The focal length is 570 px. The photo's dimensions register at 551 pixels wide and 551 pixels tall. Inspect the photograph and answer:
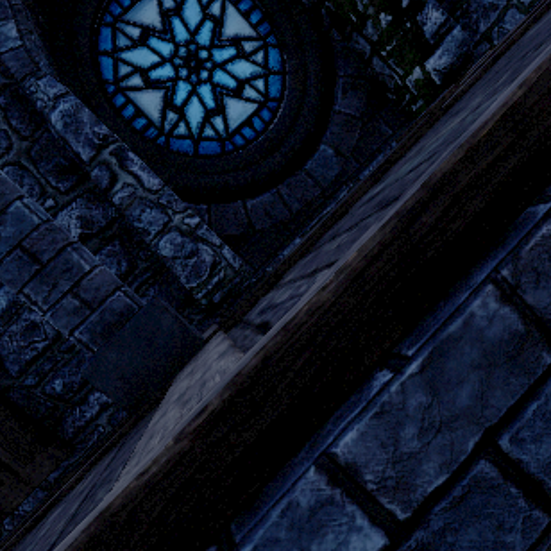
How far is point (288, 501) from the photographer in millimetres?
778

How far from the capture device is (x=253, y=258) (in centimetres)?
696

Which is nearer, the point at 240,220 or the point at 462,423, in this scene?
the point at 462,423

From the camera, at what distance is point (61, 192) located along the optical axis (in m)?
5.91

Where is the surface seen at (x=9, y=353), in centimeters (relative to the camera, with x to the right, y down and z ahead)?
(-240, 78, 574)

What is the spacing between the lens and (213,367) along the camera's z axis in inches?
52.7

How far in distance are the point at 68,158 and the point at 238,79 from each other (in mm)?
2360

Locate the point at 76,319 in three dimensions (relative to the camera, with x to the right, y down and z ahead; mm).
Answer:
(-988, 254, 3133)

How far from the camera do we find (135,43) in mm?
7238

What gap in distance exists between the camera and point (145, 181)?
5.74 metres

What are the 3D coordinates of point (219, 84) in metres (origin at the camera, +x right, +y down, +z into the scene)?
(-0.57, -2.12, 7.30)

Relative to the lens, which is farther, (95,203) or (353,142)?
(353,142)

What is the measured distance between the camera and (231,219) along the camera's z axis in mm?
6914

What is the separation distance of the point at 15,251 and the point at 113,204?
2873 millimetres

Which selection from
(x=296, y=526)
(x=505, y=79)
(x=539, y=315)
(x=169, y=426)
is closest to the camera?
(x=296, y=526)

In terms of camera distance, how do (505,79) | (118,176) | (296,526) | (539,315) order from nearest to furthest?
(296,526), (539,315), (505,79), (118,176)

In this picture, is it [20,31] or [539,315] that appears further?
[20,31]

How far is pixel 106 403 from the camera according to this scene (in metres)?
5.79

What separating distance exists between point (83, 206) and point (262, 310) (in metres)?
4.13

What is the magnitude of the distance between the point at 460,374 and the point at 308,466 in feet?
0.87

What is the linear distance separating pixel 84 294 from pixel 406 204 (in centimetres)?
252

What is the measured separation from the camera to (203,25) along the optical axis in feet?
24.1

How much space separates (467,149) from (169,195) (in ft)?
16.5
